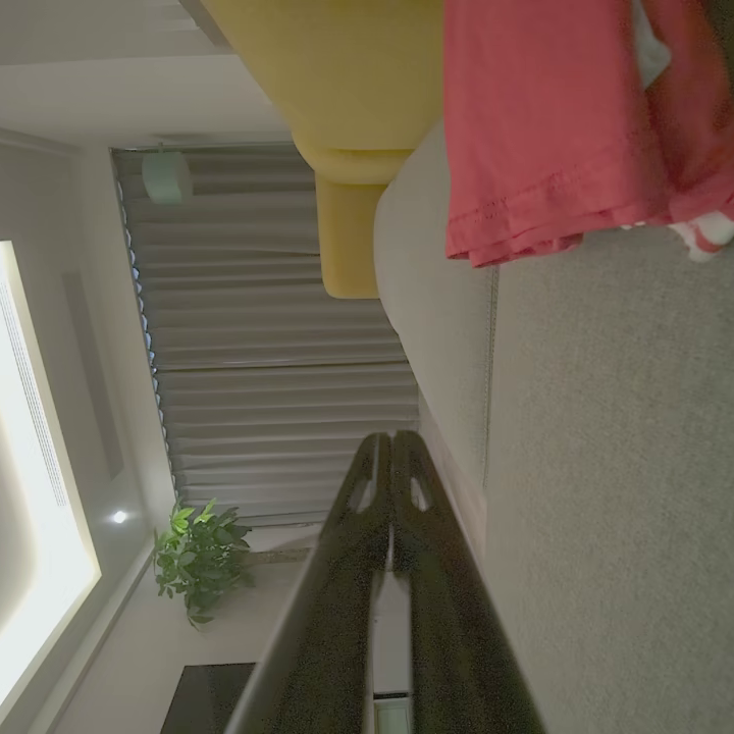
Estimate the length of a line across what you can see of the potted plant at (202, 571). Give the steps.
Physical size: about 80.3 cm
Opposite edges: (200, 507), (205, 623)
Size in the image = sqrt((205 - 200)^2 + (623 - 507)^2) = 116 px
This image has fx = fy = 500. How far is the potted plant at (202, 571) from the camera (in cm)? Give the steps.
Distance from the camera = focal length * physical size / size in the image = 500 * 80.3 / 116 = 346.1 cm
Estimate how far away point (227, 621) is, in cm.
330.6
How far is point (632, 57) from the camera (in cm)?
12.8
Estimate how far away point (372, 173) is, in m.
1.806
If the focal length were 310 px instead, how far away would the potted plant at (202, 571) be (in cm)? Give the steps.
Distance from the camera = focal length * physical size / size in the image = 310 * 80.3 / 116 = 214.6 cm
